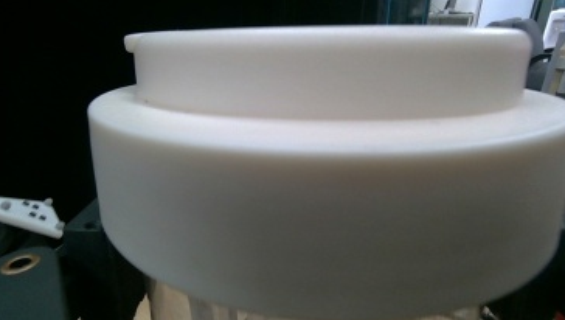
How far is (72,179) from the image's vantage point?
2.946 feet

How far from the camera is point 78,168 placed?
2.967 ft

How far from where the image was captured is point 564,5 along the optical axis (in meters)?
3.612

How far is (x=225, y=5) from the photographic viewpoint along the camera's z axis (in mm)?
1222

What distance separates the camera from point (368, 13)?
1.313 m

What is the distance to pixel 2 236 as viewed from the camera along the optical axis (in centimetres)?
21.5

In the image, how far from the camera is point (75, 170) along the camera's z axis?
90.0 cm

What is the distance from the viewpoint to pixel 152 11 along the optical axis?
3.247 ft

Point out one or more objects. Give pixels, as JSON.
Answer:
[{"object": "lid", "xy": [332, 174]}]
